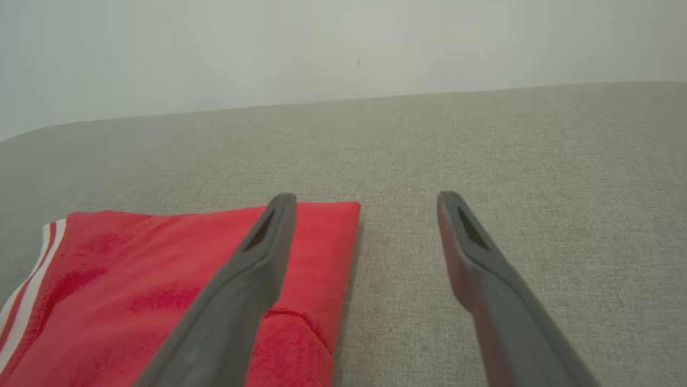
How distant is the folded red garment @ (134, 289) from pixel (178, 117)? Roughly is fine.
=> 12 inches
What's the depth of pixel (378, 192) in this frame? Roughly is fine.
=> 10 inches
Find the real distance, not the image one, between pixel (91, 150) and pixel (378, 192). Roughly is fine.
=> 14 inches
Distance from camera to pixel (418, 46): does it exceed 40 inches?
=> no
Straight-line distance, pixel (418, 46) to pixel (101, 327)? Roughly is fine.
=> 19 inches
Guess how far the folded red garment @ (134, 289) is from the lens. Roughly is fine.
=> 8 inches
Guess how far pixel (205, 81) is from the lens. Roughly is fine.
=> 25 inches
